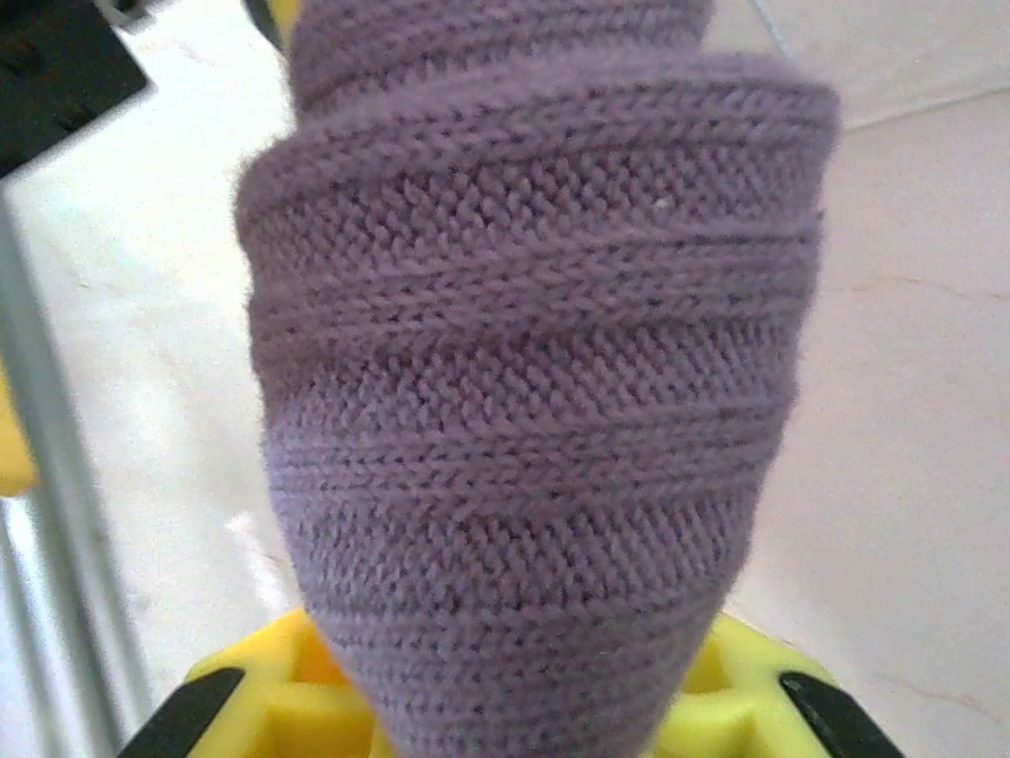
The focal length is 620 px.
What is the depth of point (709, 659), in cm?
6.5
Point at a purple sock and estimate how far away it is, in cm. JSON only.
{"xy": [531, 228], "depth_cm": 4.8}
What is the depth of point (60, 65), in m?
0.118
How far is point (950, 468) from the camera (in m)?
0.241
